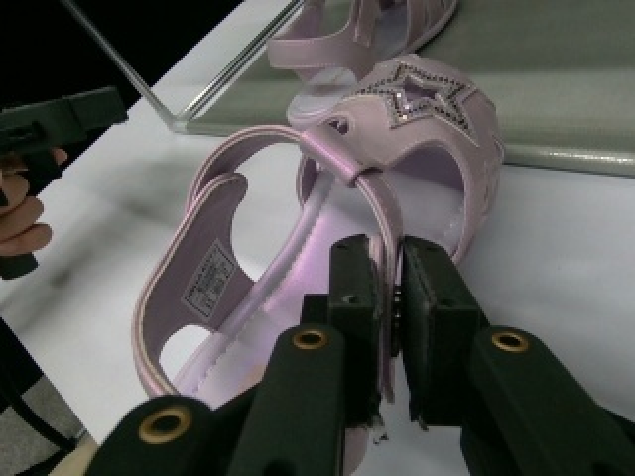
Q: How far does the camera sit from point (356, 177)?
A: 3.9 in.
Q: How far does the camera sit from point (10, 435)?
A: 51.6 in.
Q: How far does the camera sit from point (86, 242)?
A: 15.5 in.
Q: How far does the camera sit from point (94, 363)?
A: 11.0 in.
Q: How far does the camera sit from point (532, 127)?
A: 8.6 in.
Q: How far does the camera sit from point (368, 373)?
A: 3.0 in.
